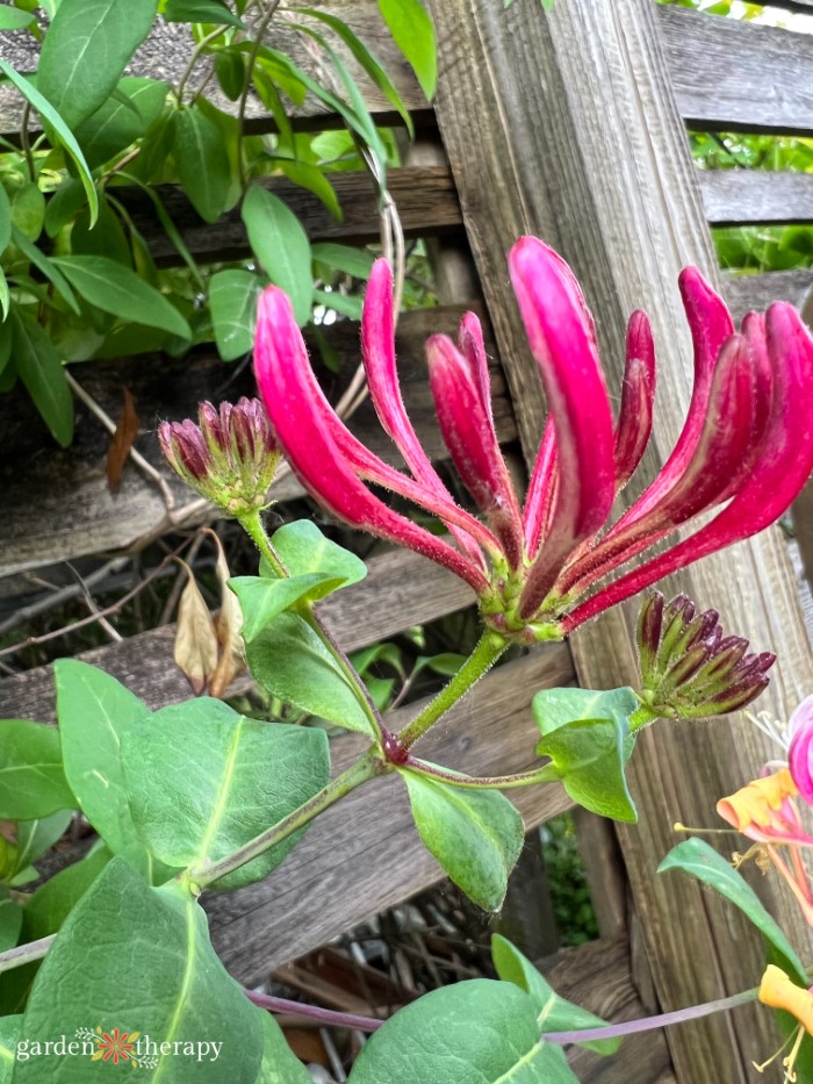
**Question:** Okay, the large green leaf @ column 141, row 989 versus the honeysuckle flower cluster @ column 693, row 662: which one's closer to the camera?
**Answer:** the large green leaf

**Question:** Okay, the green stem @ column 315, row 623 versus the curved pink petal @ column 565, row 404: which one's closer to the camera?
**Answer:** the curved pink petal

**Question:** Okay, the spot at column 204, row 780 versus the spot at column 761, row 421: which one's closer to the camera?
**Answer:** the spot at column 761, row 421

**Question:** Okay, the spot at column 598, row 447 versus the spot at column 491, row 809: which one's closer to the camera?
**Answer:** the spot at column 598, row 447

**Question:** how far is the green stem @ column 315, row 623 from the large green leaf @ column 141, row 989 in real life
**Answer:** 48 mm

